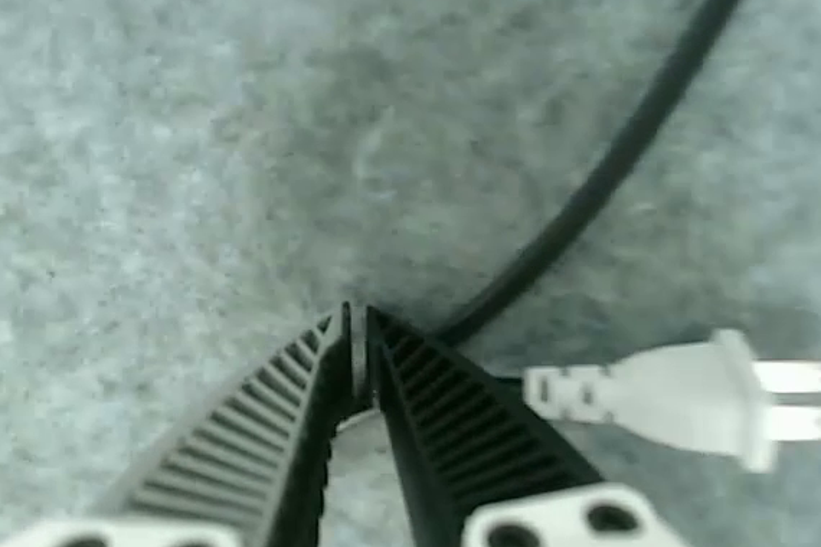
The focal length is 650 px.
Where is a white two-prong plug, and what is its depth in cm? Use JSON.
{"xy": [671, 396], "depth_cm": 12.0}
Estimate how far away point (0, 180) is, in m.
0.136
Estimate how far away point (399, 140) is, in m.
0.130
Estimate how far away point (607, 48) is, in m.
0.125
